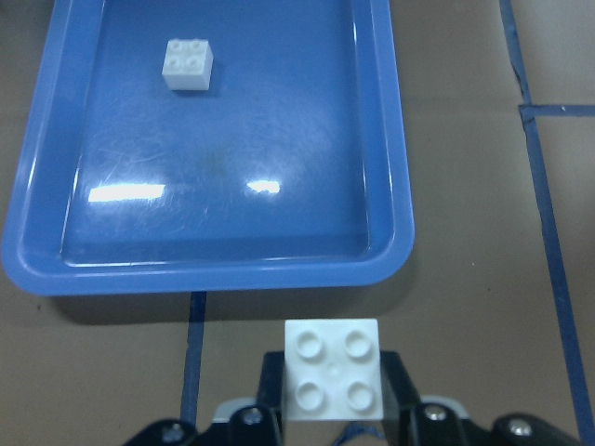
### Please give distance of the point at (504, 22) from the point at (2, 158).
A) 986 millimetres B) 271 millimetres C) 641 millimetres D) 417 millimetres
D

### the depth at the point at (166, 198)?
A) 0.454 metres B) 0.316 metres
B

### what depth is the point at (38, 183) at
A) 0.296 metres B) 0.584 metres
A

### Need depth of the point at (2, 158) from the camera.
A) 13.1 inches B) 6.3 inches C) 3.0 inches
A

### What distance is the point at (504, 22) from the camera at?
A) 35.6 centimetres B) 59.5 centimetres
A

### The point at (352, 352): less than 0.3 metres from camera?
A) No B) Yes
B

